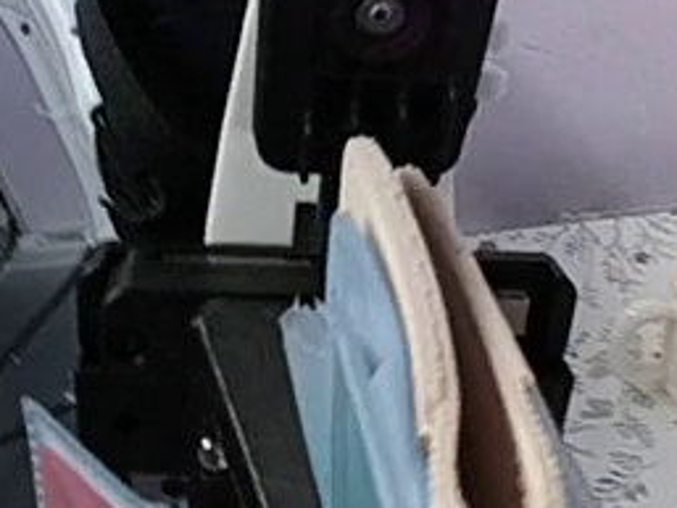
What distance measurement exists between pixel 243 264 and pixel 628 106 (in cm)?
60.8

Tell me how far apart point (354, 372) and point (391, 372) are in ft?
0.04

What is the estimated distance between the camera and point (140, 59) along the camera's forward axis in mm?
223

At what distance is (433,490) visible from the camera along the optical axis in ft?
0.23

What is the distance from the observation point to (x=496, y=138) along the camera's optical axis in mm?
738

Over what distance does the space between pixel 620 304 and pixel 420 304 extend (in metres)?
0.57

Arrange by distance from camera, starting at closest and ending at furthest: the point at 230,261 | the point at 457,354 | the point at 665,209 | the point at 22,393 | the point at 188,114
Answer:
the point at 457,354, the point at 230,261, the point at 188,114, the point at 22,393, the point at 665,209

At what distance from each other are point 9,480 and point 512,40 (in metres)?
0.50

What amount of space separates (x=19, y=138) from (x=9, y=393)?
24.0cm

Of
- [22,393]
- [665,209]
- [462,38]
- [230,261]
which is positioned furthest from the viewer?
[665,209]

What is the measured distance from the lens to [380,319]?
0.10 meters

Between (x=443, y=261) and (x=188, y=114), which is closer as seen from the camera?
(x=443, y=261)

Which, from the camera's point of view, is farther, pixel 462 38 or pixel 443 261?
pixel 462 38

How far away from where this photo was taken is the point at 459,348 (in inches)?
3.40

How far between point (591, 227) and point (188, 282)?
583 mm

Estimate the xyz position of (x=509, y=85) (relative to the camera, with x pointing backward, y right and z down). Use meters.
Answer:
(-0.708, 0.139, -0.134)

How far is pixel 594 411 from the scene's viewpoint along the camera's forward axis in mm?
558

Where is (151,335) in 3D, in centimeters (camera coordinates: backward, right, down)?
(-16.6, -3.5, 1.6)

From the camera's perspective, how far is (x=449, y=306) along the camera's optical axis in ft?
0.30

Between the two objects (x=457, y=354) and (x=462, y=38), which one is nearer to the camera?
(x=457, y=354)

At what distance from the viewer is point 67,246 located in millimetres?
816

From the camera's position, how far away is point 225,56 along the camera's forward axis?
223 mm

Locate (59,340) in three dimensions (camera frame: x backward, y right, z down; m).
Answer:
(-0.707, -0.226, 0.073)
